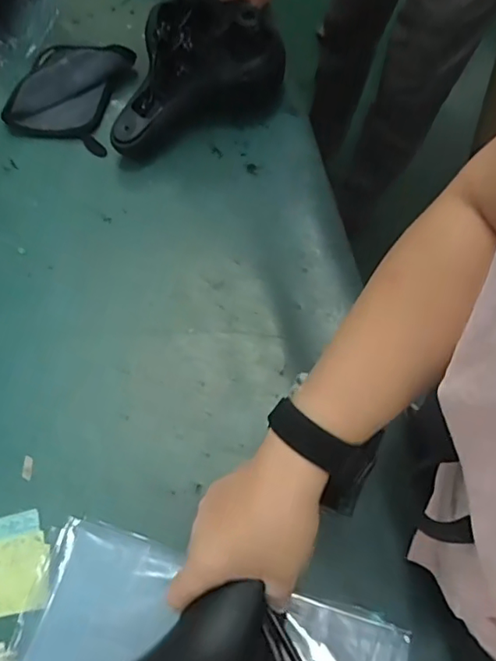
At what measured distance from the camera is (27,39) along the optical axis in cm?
73.8

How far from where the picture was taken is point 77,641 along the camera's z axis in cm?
46.1

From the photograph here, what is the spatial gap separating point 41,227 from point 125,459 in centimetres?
29.2

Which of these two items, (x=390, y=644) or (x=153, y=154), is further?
(x=153, y=154)

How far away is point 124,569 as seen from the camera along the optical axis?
0.488 meters

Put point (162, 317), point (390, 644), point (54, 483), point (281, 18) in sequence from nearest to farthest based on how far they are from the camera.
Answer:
point (390, 644)
point (54, 483)
point (162, 317)
point (281, 18)

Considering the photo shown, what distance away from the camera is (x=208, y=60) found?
0.641 metres

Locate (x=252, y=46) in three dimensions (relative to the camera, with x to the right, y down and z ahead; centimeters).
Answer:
(0.4, -34.1, 65.6)

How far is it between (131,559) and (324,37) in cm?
111.9

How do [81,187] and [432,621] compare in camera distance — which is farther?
[81,187]

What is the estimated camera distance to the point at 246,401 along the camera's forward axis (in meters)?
0.549

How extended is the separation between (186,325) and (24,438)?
0.646 feet

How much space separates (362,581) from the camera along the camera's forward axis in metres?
0.481

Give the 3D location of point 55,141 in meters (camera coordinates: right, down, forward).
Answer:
(-0.247, -0.242, 0.687)

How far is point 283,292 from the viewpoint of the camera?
1.995ft

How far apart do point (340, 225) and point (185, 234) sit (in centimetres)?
17.9

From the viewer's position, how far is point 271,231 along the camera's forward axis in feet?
2.081

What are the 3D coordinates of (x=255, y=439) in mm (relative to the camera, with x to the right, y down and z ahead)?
(6, 106, 538)

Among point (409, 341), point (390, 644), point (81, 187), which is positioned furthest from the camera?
point (81, 187)

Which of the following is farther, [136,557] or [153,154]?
[153,154]

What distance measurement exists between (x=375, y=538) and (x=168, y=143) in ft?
1.618

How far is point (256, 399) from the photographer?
0.551 meters

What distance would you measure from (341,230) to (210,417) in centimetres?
26.5
